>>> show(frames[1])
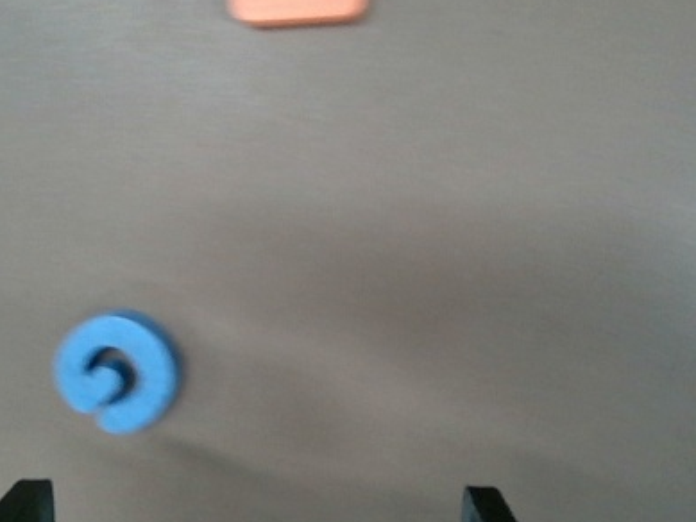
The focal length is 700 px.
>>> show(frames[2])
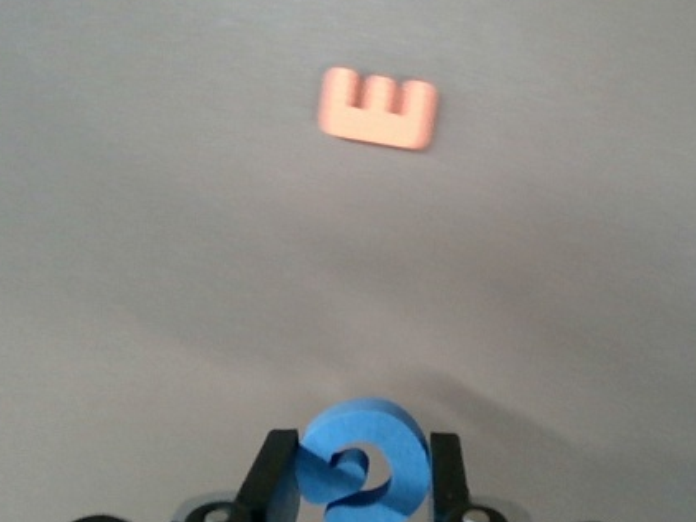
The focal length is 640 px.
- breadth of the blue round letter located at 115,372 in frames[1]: 0.034 m
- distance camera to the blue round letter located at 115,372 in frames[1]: 0.189 m
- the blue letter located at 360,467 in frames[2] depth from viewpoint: 0.150 m
